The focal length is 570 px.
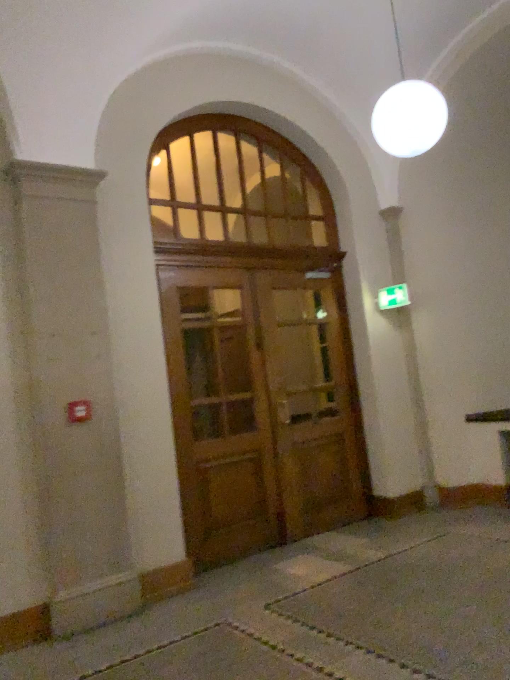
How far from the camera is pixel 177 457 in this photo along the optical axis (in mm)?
4859

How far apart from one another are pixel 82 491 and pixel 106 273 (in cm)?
166

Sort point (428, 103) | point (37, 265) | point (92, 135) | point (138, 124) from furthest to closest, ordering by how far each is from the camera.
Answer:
point (138, 124) > point (92, 135) > point (37, 265) > point (428, 103)

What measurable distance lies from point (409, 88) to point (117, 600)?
405cm

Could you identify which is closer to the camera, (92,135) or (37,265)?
(37,265)

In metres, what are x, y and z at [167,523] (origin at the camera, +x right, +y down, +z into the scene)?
(-0.68, 1.50, 4.48)

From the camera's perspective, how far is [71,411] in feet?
13.3

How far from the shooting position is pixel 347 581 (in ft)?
13.7

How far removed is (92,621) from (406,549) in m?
2.53

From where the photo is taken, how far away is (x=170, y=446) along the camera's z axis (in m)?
4.61

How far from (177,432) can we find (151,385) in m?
0.61

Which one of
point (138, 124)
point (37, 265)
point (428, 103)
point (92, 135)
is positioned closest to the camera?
point (428, 103)

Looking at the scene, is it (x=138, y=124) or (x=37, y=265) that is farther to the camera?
(x=138, y=124)

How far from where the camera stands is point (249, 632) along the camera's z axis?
3.52 metres

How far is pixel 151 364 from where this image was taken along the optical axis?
4.57m

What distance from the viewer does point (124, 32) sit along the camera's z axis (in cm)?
430

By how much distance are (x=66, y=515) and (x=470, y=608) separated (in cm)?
270

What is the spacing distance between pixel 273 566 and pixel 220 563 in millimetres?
511

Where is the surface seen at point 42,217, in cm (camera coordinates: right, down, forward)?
(-153, -83, 412)

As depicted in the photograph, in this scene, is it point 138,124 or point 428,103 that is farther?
point 138,124

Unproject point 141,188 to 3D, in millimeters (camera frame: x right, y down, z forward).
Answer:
(-946, -1205, 4766)

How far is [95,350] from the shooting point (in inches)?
167

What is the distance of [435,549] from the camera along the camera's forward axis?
183 inches
